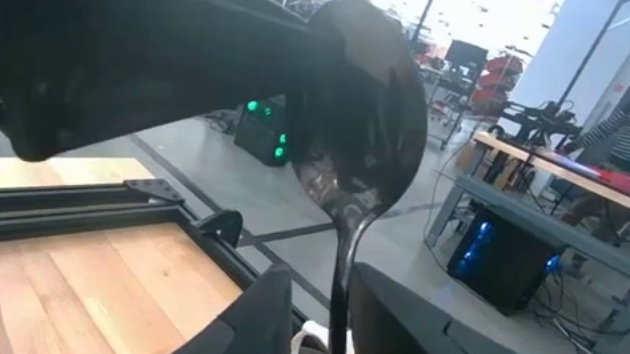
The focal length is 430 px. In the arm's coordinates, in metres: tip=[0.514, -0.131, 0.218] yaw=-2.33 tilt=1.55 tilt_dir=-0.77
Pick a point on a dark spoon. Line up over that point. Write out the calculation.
Dark spoon: pixel (366, 100)
Spot straight below the gripper: below the image
Offset right in the image ~ 0.000 m
Offset up in the image ~ 0.021 m
Image right, in the arm's axes = (cos(yaw), sin(yaw)) = (cos(-2.33), sin(-2.33)) = (-0.688, -0.725)
Image up, in the arm's axes = (-sin(yaw), cos(yaw)) = (0.725, -0.688)
Move = offset right * image right + offset up * image up = 0.000 * (-0.688, -0.725) + 0.021 * (0.725, -0.688) = (0.015, -0.014) m
Target = tip + move = (0.514, -0.131) + (0.015, -0.014) = (0.529, -0.145) m
Length of the move = sqrt(0.015**2 + (-0.014)**2) = 0.021 m
Lined up before moving (within 0.02 m)? 0.021 >= 0.02, so no
